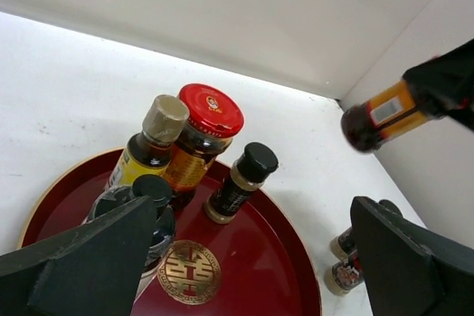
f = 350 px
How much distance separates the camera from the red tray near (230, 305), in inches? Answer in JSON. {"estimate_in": 14.1}
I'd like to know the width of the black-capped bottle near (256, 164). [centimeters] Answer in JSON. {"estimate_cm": 3.2}
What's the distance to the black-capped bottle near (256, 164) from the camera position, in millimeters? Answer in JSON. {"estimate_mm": 358}
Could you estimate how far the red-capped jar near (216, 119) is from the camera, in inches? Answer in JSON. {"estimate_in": 12.4}
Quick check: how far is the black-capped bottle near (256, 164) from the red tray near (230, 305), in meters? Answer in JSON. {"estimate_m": 0.146}
